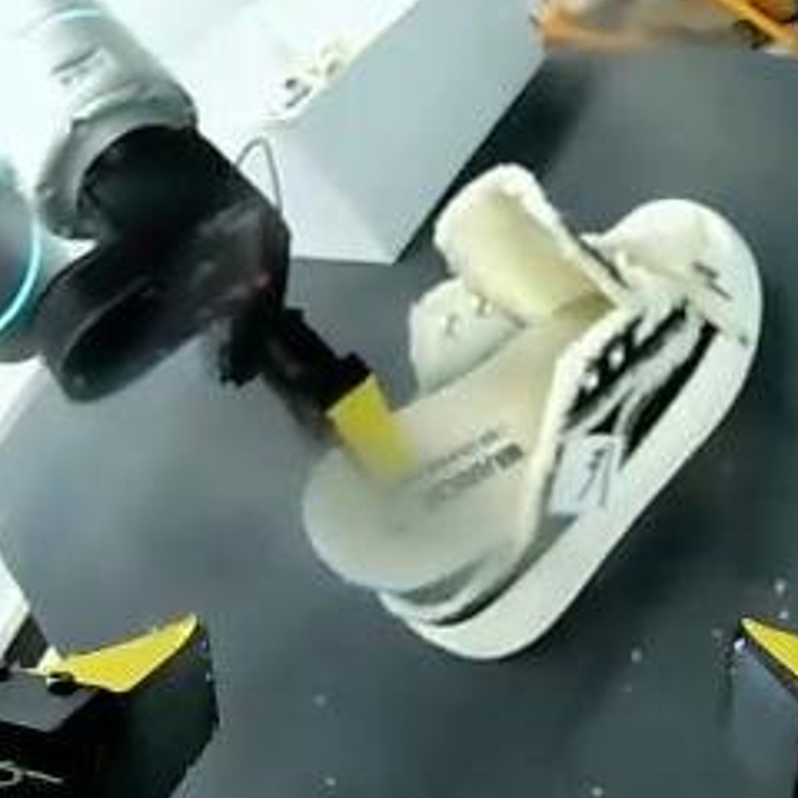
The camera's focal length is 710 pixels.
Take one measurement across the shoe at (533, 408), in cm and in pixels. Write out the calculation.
Real size ≈ 12.7 cm
Opposite edges: (411, 349), (668, 474)
Size in the image = √((668 - 411)² + (474 - 349)²) = 286 px
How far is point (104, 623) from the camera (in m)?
0.424
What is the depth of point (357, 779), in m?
0.292
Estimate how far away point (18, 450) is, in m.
0.634
